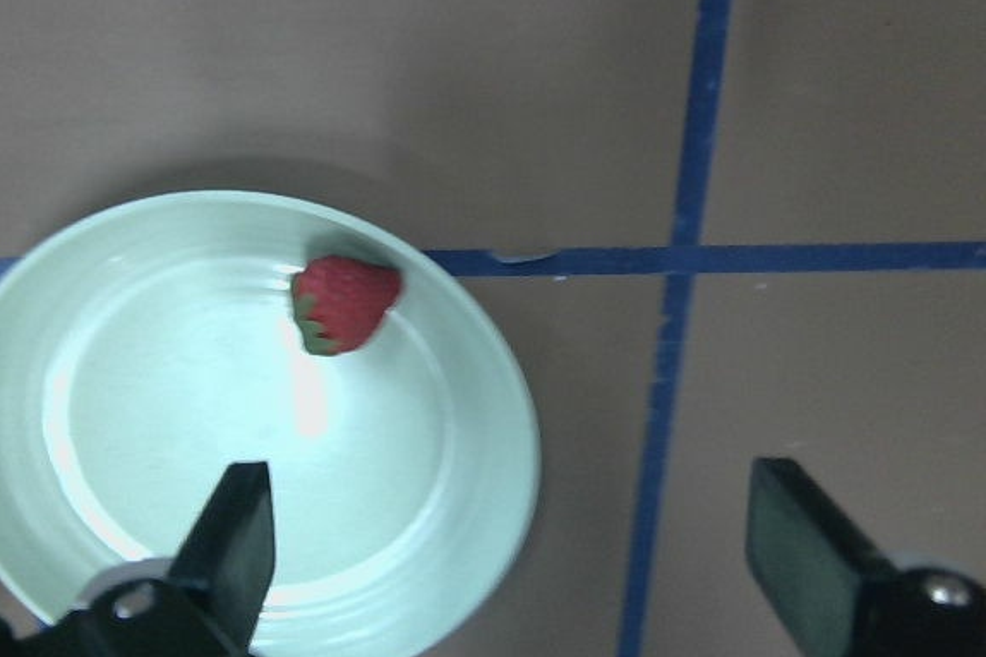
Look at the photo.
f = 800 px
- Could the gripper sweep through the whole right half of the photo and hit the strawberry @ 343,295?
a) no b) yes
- a
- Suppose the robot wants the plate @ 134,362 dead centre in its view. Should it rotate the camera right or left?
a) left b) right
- a
